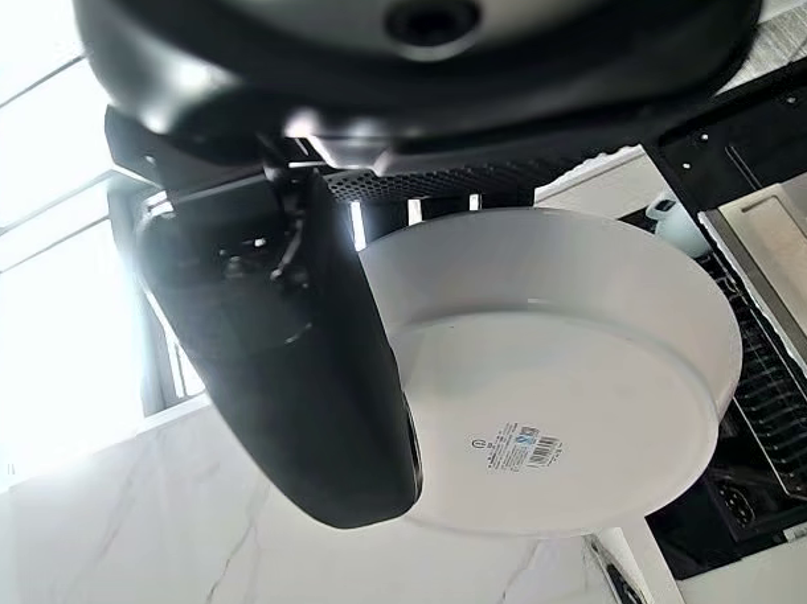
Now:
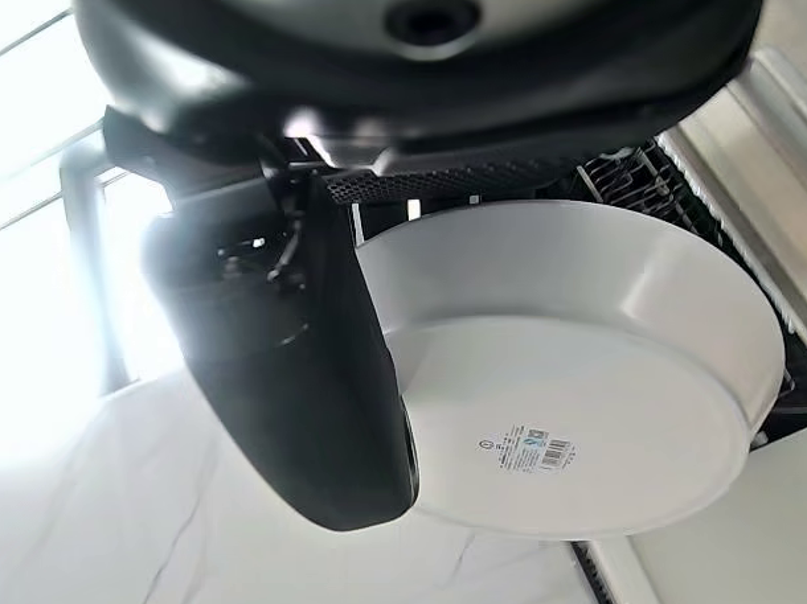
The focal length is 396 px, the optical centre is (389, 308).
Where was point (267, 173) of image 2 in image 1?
on the gripper
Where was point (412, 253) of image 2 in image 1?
moved
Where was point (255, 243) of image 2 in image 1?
moved
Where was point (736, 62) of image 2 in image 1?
on the gripper
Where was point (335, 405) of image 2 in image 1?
on the gripper
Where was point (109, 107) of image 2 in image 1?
on the gripper
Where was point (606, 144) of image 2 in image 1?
on the gripper
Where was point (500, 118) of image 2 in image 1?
on the gripper
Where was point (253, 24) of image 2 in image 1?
on the gripper
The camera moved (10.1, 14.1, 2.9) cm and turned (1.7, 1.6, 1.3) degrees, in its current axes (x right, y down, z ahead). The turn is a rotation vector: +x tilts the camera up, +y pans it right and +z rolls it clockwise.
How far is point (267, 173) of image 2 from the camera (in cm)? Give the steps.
Same point in image 1: it moves with the camera, so can't triangulate
Estimated depth ≈ 5.7 cm
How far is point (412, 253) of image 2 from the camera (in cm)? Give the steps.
Same point in image 1: it moved, so can't triangulate
Estimated depth ≈ 13.3 cm
